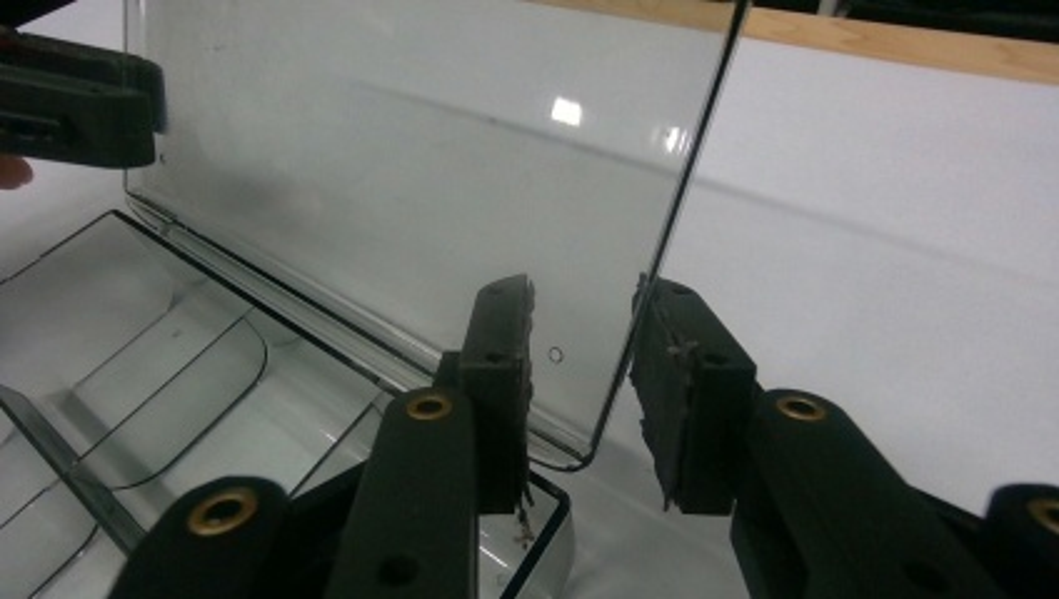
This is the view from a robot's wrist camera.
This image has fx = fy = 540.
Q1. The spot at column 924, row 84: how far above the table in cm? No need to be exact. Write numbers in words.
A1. Zero centimetres

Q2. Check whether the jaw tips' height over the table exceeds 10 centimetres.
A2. Nope

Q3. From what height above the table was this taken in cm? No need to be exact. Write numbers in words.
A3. Fifteen centimetres

